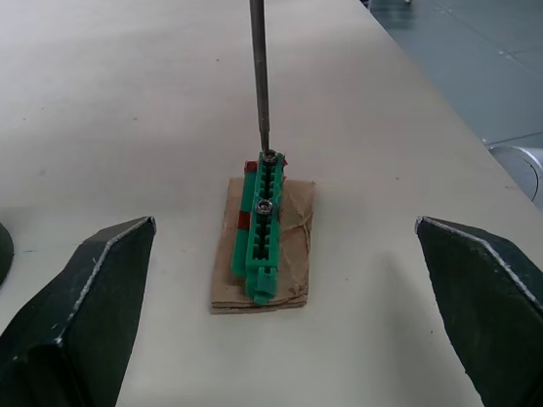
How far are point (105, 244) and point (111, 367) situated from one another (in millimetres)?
23

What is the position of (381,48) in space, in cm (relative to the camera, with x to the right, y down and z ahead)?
(5.9, -8.4, 20.9)

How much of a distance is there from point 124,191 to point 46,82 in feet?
0.335

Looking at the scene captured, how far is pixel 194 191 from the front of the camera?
5.38 inches

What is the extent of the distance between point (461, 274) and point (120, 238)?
0.071 metres

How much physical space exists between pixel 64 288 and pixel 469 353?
78 millimetres

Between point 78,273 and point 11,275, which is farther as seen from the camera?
point 11,275

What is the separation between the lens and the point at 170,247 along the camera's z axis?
121 millimetres

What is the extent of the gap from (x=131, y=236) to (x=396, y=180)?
0.311 ft

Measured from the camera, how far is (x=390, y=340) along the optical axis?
10.0cm

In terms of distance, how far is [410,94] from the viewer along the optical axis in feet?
0.582

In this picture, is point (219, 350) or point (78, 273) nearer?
point (78, 273)

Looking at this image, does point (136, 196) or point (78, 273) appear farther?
point (136, 196)

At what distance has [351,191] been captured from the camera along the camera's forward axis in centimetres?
13.4

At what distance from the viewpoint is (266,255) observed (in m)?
0.106

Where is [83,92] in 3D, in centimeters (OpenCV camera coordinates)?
(-9.2, -5.5, 18.5)

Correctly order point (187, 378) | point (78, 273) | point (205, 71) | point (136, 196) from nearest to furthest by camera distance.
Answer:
point (78, 273) → point (187, 378) → point (136, 196) → point (205, 71)

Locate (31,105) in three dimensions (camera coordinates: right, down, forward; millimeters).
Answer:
(-114, -47, 179)

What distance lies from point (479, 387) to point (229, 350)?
57mm

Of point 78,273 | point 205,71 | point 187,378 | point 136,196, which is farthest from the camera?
point 205,71

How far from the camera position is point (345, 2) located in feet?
0.835

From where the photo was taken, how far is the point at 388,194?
133 millimetres

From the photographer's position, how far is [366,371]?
95mm
